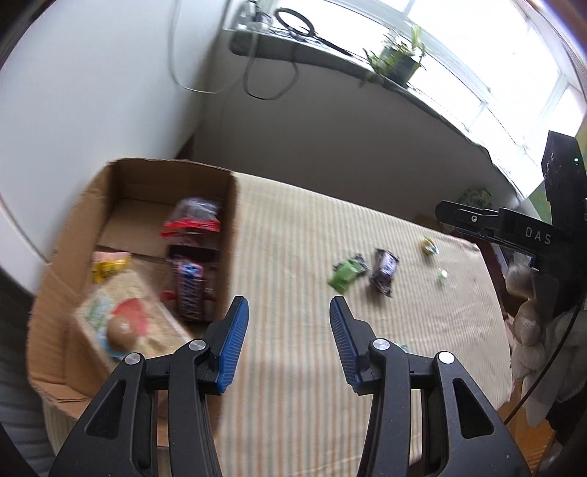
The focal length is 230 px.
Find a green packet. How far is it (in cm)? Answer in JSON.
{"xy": [345, 275], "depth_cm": 26.7}
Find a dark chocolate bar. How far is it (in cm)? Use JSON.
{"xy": [383, 269], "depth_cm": 27.7}
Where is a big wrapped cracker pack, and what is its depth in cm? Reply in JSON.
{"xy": [124, 323], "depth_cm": 12.1}
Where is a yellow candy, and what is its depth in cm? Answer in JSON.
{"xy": [108, 265], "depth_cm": 17.7}
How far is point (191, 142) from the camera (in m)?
0.648
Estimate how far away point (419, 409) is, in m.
0.192
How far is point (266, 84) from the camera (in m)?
0.513
